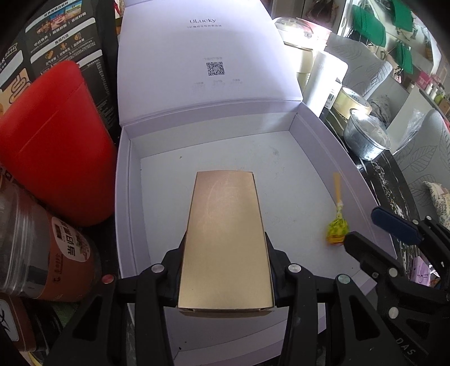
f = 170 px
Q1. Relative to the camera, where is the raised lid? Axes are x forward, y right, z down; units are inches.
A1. (6.0, -0.9, -6.0)

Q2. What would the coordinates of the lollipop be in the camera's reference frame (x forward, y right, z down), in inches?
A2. (5.4, 4.2, 1.5)

